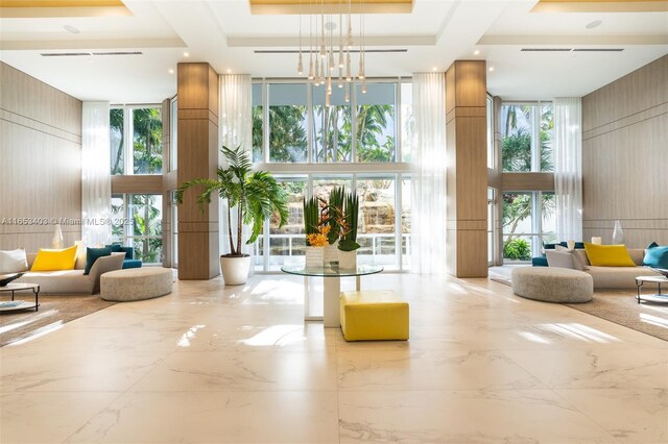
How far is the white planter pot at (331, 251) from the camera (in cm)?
463.3
